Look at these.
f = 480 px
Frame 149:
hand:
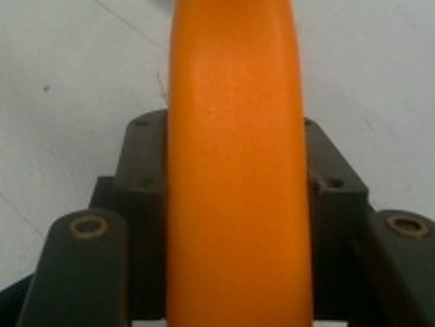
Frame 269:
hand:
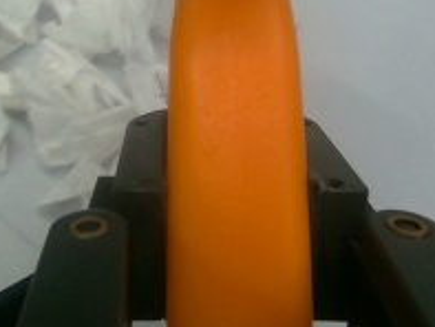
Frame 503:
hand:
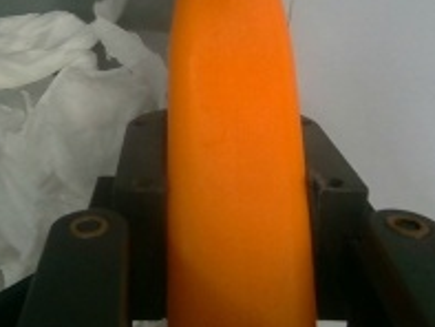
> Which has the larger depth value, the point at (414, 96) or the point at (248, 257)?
The point at (414, 96) lies farther out.
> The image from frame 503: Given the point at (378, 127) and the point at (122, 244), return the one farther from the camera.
The point at (378, 127) is further away.
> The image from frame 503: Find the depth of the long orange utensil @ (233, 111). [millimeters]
It's 81 mm away.
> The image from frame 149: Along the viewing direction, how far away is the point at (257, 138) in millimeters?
79 mm, roughly.
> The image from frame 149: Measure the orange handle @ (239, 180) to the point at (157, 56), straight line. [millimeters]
~143 mm
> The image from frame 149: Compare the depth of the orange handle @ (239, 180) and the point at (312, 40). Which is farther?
Probably the point at (312, 40).
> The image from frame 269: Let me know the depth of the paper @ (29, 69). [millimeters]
The camera is 185 mm from the paper @ (29, 69).
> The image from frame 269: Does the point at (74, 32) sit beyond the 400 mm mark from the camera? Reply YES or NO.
NO
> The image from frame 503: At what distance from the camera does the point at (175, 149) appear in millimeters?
82 mm, roughly.
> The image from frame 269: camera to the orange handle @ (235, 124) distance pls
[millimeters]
Approximately 80 mm.
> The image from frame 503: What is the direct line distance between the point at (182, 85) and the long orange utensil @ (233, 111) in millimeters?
Straight line: 10 mm.
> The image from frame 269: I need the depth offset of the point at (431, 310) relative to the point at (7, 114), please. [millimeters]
I'd say -138 mm.
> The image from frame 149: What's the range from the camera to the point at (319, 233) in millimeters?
Maybe 82 mm.
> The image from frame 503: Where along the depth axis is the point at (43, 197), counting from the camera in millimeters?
I'd say 141 mm.
